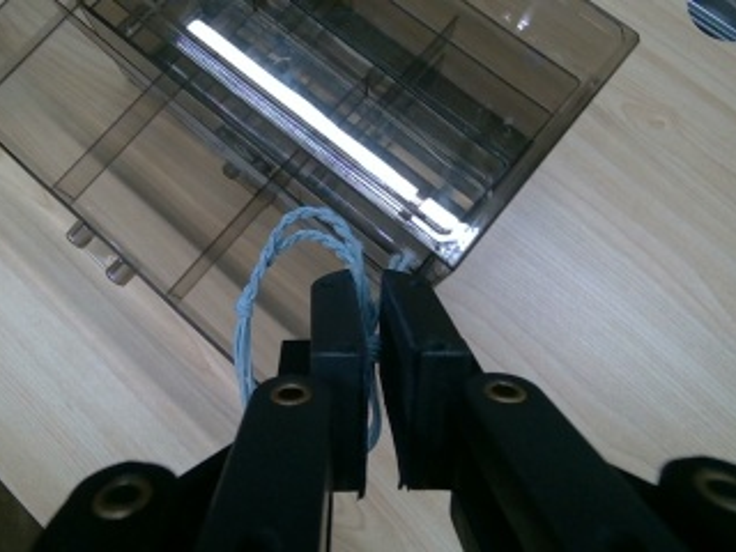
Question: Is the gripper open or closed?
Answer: Nearly fully closed.

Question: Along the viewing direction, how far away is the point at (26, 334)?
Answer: Depth: 0.275 metres.

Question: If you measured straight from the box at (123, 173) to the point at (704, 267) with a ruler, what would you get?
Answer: 0.358 metres or so.

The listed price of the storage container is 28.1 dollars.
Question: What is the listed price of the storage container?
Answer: The listed price of the storage container is 28.1 dollars.

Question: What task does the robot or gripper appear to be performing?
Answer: It appears to be handling a blue cord next to a clear compartmented container.

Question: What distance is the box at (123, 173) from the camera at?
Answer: The box at (123, 173) sits about 0.299 metres away.

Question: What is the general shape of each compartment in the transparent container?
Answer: Each compartment is roughly rectangular in shape.

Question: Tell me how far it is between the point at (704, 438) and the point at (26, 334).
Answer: Looks like 0.391 metres.

